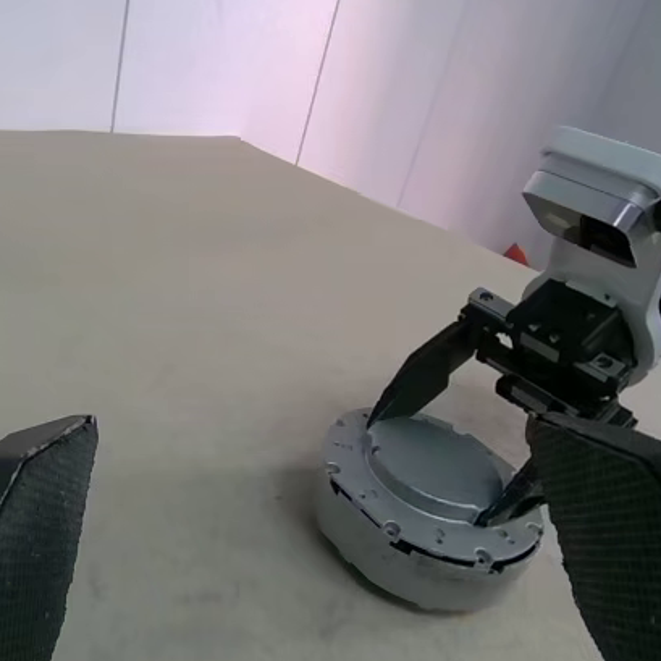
The silver round assembly is how far from the camera, in inches? 9.7 in
With the gripper opened to 7.7 in, will the silver round assembly fit between the fingers? yes
